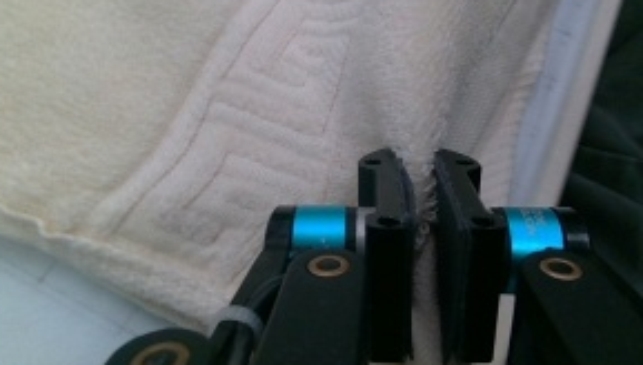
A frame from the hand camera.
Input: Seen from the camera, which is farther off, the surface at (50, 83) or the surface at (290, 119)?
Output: The surface at (50, 83).
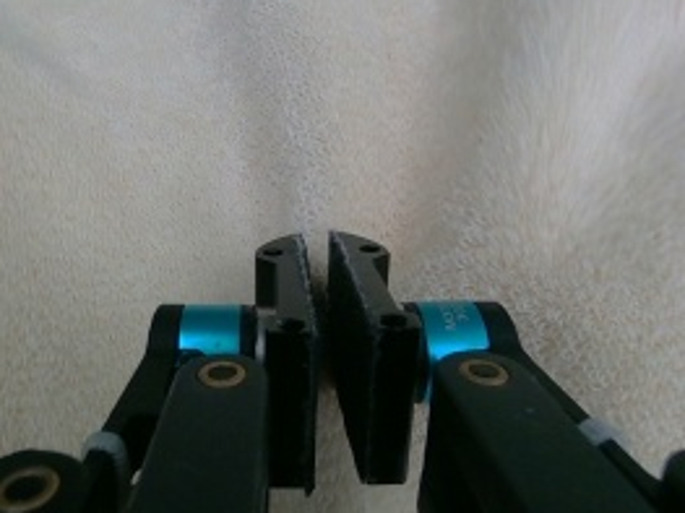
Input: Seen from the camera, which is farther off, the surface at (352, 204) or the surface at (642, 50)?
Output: The surface at (642, 50).
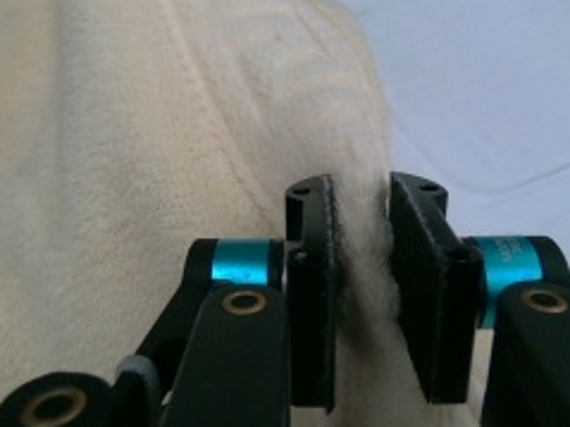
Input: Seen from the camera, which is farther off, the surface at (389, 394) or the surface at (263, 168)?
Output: The surface at (263, 168).
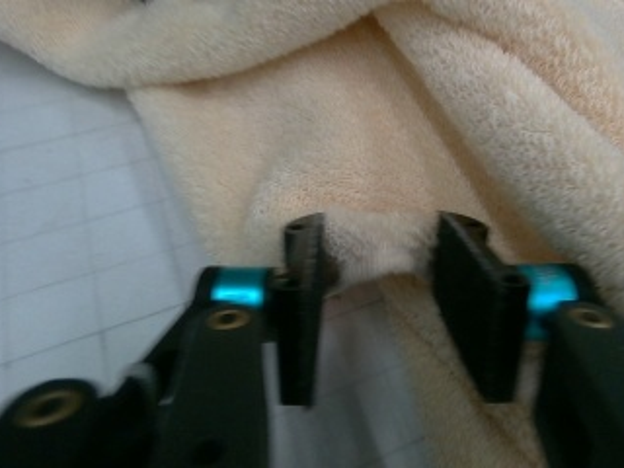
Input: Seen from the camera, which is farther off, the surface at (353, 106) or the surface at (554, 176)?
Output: The surface at (353, 106).
